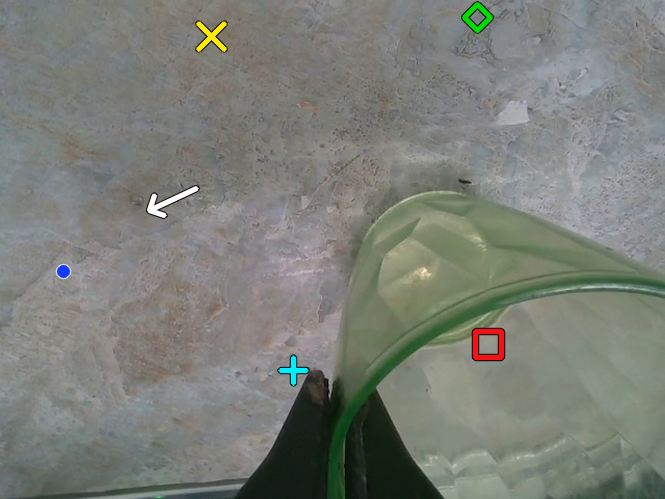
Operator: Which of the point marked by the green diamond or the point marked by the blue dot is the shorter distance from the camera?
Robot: the point marked by the green diamond
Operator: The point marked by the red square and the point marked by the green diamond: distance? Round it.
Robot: 12 centimetres
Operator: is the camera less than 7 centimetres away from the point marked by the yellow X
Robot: no
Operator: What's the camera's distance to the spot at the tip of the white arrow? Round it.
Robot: 14 centimetres
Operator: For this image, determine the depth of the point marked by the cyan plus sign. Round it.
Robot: 17 centimetres
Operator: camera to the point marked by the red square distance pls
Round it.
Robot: 17 centimetres
